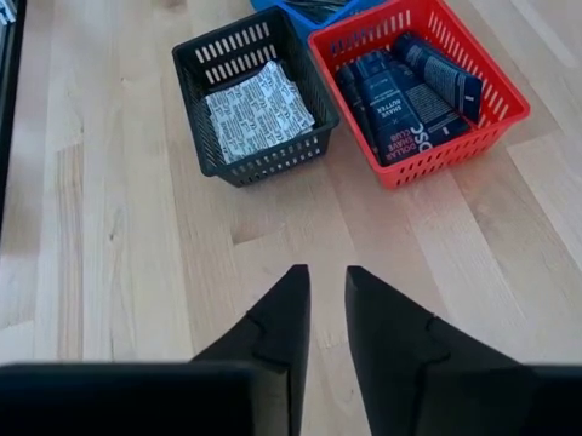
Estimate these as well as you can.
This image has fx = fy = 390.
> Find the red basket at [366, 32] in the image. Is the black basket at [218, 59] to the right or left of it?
left
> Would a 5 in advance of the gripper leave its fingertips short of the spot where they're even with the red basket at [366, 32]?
yes
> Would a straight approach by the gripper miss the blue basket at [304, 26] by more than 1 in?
yes
